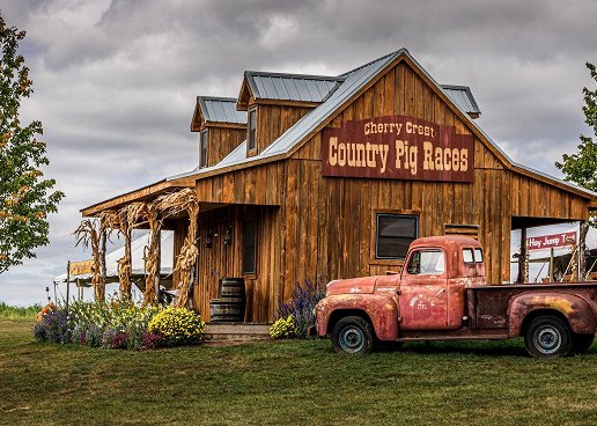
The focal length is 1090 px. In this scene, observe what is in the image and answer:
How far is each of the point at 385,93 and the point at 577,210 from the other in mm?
6152

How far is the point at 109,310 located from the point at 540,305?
460 inches

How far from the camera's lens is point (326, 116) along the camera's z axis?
1082 inches

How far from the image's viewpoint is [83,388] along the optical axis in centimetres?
1937

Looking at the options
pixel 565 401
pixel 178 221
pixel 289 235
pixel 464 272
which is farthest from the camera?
pixel 178 221

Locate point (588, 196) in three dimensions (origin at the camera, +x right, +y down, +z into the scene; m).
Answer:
(7.75, -0.45, 29.22)

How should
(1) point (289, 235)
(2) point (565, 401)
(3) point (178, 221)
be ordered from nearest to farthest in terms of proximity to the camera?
(2) point (565, 401) < (1) point (289, 235) < (3) point (178, 221)

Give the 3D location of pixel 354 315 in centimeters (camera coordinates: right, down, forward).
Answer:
(111, 202, 2154)

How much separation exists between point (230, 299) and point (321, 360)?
8.15 meters

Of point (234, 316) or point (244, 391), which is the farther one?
point (234, 316)

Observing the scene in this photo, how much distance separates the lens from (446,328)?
20546 mm

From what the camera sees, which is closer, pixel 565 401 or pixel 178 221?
pixel 565 401

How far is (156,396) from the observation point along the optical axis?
1799 cm

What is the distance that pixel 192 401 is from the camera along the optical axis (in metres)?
17.4

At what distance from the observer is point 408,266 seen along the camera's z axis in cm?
2099

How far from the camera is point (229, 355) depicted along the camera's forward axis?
2200 centimetres

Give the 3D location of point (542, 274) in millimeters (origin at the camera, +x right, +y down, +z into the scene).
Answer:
(12823, 3259, 57486)

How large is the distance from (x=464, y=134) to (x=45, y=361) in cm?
1238

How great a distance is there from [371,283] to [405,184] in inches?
282

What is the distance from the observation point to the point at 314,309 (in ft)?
82.7

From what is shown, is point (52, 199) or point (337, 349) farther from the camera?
point (52, 199)

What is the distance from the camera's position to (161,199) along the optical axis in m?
26.5

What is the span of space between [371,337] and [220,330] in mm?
5032
